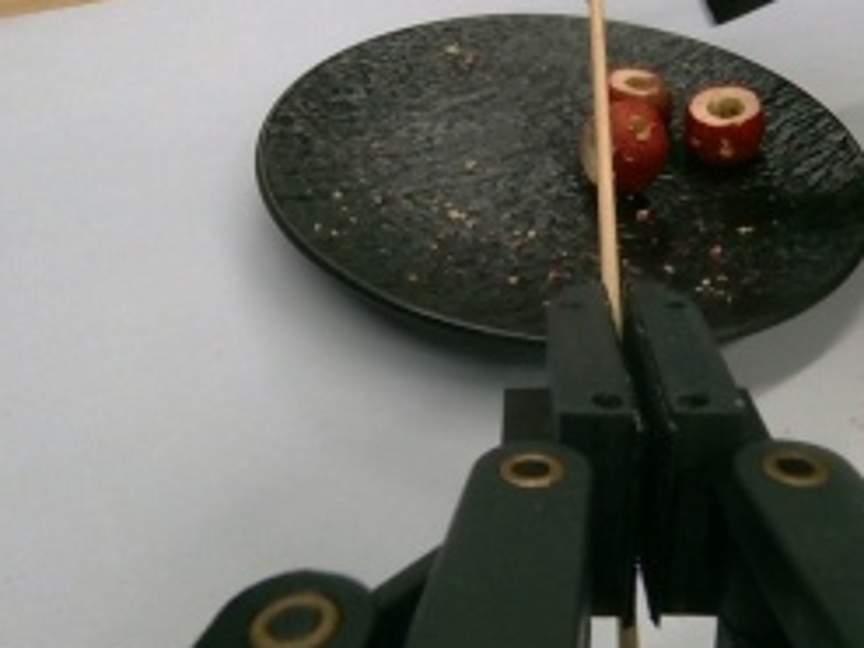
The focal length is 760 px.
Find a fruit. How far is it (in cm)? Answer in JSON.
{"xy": [722, 120], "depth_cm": 26.6}
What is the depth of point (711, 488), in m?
0.076
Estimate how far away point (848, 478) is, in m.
0.069
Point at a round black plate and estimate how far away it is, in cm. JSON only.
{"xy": [428, 190], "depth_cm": 25.2}
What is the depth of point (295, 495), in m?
0.175
